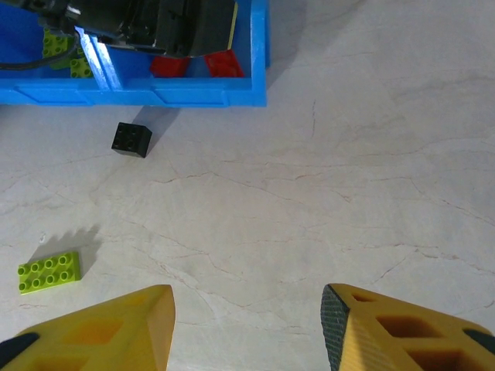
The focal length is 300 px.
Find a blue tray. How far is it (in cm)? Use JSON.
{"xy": [124, 80], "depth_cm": 29.7}
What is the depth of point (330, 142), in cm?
31.8
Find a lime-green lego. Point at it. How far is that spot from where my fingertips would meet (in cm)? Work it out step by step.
Where the fingertips would meet: at (248, 301), depth ≈ 9.3 cm
Lime-green lego: at (50, 272), depth ≈ 31.9 cm
Ahead = object depth - fingertip depth = 31.9 - 9.3 = 22.6 cm
Right of the fingertips ≈ -20.6 cm
Down from the fingertips ≈ 5.6 cm
Straight-line distance = sqrt(ahead^2 + right^2 + down^2) = sqrt(22.6^2 + (-20.6)^2 + 5.6^2) = 31.1 cm
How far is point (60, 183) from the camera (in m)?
0.349
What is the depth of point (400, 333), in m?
0.072
